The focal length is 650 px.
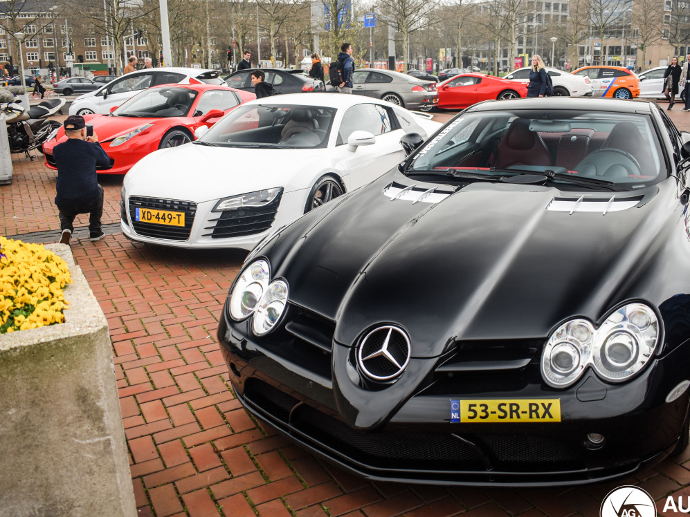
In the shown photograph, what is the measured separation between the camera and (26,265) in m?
2.42

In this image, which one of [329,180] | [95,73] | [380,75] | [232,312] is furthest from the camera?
[95,73]

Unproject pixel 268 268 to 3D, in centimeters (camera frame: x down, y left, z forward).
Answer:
(5, 35, 304)

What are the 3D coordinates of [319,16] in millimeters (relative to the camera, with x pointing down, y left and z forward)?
(-14697, 1542, 39612)

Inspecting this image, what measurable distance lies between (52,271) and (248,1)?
180 ft

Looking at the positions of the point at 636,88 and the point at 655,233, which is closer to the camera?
the point at 655,233

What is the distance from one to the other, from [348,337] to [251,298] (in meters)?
0.67

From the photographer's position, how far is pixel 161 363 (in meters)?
3.96

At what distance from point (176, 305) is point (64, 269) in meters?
2.40

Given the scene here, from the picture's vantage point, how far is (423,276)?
261 cm

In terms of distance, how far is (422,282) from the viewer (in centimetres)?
258

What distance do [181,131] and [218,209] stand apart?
4527 millimetres

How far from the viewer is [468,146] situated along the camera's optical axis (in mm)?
4097

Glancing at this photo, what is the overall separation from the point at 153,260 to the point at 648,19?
63831 millimetres

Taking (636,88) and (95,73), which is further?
(95,73)

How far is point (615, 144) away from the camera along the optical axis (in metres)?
3.71

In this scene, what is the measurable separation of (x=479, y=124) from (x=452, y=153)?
0.35 metres

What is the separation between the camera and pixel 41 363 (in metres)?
1.95

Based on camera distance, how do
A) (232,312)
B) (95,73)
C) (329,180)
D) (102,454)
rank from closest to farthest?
(102,454) < (232,312) < (329,180) < (95,73)

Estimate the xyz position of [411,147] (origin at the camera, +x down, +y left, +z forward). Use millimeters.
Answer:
(-788, -472, 4603)

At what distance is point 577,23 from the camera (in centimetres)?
5764

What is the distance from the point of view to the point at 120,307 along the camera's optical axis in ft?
16.0

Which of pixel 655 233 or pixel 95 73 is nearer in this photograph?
pixel 655 233
